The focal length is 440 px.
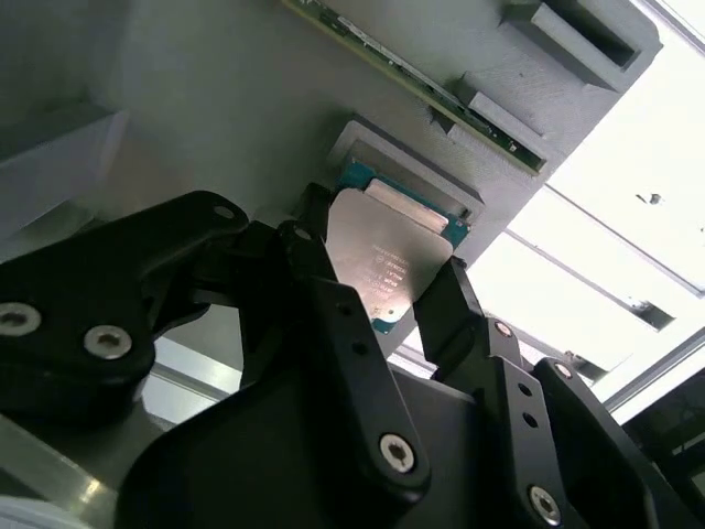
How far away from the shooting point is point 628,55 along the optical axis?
0.390ft

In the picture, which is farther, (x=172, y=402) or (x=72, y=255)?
(x=172, y=402)

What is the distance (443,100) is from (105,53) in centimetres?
11.2

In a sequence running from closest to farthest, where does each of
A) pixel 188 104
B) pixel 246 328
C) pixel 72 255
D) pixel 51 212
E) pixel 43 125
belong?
pixel 72 255 → pixel 246 328 → pixel 43 125 → pixel 188 104 → pixel 51 212

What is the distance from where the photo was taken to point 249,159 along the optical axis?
16.0cm

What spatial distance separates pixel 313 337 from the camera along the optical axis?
7.9cm

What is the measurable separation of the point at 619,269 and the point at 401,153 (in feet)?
0.38

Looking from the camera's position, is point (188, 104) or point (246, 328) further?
point (188, 104)

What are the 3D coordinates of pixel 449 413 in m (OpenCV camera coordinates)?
(0.019, 0.029, 0.085)

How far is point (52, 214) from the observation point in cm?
17.4

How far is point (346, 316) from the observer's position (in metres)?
0.08

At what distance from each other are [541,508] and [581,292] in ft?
0.49

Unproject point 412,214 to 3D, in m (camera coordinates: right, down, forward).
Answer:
(0.019, -0.015, 0.136)

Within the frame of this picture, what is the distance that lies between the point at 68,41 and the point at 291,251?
0.11 m

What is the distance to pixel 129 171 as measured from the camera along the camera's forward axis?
16.3 centimetres

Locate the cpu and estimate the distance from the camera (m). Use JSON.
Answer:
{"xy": [387, 258], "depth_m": 0.141}

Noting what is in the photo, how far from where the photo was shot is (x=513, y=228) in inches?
7.01

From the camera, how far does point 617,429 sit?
0.319 ft
